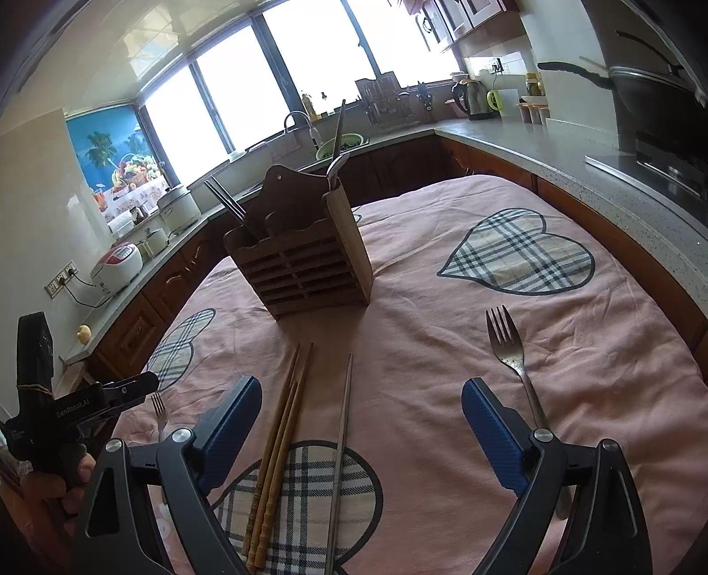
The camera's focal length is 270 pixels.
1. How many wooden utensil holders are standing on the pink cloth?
There is one wooden utensil holder on the cloth.
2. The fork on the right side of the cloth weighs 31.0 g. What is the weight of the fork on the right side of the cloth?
31.0 g
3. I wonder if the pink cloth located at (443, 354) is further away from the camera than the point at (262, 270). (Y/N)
N.
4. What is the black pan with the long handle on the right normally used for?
Cooking food
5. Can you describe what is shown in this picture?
A gripper reaches over a pink cloth with heart-shaped plaid patches, where chopsticks, forks and a wooden utensil holder are set out in a kitchen.
